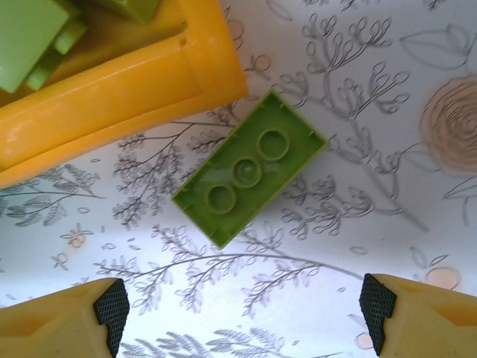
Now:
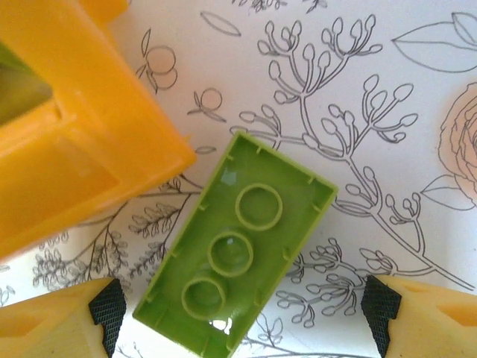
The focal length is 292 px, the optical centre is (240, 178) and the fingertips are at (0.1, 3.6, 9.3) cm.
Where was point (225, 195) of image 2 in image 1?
[252, 132]
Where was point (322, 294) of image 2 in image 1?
[315, 216]
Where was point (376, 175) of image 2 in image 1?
[370, 135]
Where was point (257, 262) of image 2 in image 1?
[263, 181]
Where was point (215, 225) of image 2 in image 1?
[240, 151]
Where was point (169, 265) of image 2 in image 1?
[203, 169]
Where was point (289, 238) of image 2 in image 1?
[288, 169]
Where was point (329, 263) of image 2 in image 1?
[324, 194]
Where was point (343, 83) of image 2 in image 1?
[358, 65]
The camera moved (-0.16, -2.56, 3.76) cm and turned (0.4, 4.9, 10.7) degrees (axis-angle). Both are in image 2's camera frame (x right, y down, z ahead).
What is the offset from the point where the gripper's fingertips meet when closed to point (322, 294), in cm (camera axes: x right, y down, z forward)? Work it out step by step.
Same point in image 1: (315, 216)
Lens distortion: small
Without the rotation = (315, 216) rotated by (-0.4, -4.9, -10.7) degrees = (295, 205)
Shift in y = 205 - 294 = -89 px
Pixels from centre = 205 - 178 = 27 px
Depth = (focal length × move down - pixels from centre × move ahead) / shift = (292 × (-2.56) - 27 × 3.76) / (-89) = (-747.52 - 101.52) / (-89) = -849.04 / (-89) = 9.5 cm
Right of the camera = (x - centre x) × depth / focal length = (322 - 240) × 9.5 / 292 = 2.7 cm
Down from the camera = (y - centre y) × depth / focal length = (294 - 178) × 9.5 / 292 = 3.8 cm
Offset = (right, down, depth) - fingertips = (2.7, 3.8, 9.5) - (0.1, 3.6, 9.3) = (2.6, 0.2, 0.2) cm
If I closed now, would that point be between the fingertips? maybe
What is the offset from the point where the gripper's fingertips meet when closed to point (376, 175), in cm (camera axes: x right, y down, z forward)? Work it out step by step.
Same point in image 1: (370, 135)
Lens distortion: small
Without the rotation = (370, 135) rotated by (-0.4, -4.9, -10.7) degrees = (332, 118)
Shift in y = 118 - 175 = -57 px
Pixels from centre = 118 - 178 = -60 px
Depth = (focal length × move down - pixels from centre × move ahead) / shift = (292 × (-2.56) - (-60) × 3.76) / (-57) = (-747.52 - (-225.6)) / (-57) = -521.92 / (-57) = 9.2 cm
Right of the camera = (x - centre x) × depth / focal length = (376 - 240) × 9.2 / 292 = 4.3 cm
Down from the camera = (y - centre y) × depth / focal length = (175 - 178) × 9.2 / 292 = -0.1 cm
Offset = (right, down, depth) - fingertips = (4.3, -0.1, 9.2) - (0.1, 3.6, 9.3) = (4.2, -3.7, -0.1) cm
If I closed now, would that point be between the fingertips? no
